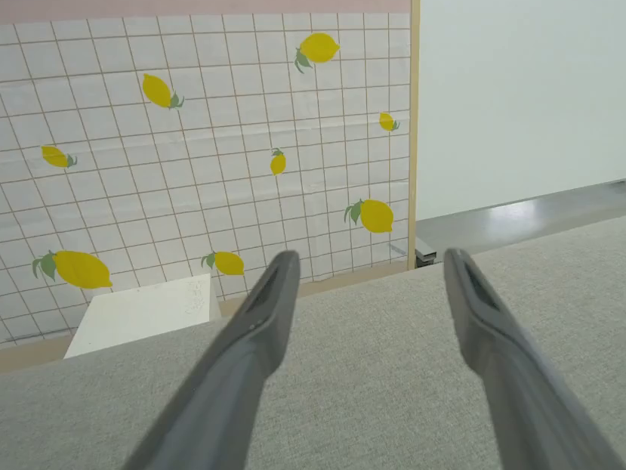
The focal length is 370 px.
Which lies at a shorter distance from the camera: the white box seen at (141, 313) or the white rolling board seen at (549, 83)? It looks like the white box is nearer.
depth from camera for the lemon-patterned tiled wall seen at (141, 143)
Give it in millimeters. Somewhere near 658 mm.
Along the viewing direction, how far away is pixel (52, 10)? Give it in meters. The depth is 0.559 m.
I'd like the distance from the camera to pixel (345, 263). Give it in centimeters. It's about 85.5 cm away.
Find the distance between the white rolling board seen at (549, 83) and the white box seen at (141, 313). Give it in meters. I'd say 1.188 m.
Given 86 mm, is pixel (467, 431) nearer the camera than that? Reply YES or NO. NO
